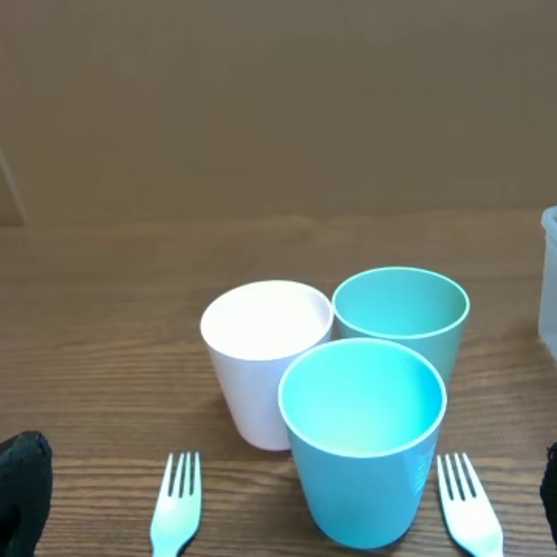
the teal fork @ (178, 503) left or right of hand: Left.
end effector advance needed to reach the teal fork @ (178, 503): 12 cm.
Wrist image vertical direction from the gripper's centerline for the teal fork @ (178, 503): Down.
